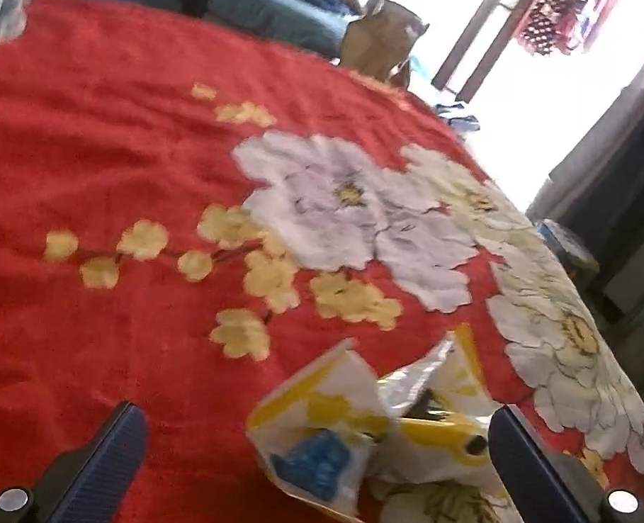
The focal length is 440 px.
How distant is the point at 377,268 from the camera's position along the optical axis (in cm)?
22.3

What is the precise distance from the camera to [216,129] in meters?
0.258

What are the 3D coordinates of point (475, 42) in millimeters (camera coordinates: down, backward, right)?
(-1216, -2084, 842)

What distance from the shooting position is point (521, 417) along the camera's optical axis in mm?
94

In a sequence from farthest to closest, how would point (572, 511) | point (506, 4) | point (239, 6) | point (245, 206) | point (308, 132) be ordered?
point (506, 4) > point (239, 6) > point (308, 132) > point (245, 206) > point (572, 511)

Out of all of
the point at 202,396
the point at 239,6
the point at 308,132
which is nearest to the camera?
the point at 202,396

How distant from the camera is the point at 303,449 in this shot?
10.9 cm

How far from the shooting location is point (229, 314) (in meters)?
0.158

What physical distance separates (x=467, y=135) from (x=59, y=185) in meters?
1.145

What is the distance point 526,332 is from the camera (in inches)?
9.41

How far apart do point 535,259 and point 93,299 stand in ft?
1.041

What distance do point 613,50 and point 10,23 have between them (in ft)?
9.417

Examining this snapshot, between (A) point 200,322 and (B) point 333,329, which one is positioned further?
(B) point 333,329

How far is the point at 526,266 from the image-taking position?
307 millimetres

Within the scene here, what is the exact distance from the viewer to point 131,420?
0.311 feet

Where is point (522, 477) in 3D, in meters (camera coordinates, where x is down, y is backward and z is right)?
(0.049, -0.083, 0.046)

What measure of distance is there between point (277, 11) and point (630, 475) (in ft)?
5.782

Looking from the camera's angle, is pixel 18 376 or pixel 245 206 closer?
pixel 18 376

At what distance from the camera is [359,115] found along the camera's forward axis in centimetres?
39.4

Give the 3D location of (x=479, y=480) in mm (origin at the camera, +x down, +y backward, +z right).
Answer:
(77, -134, 57)

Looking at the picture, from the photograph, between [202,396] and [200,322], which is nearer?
[202,396]

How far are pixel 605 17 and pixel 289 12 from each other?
6.597 ft

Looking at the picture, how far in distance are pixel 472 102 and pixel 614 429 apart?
2.388 meters
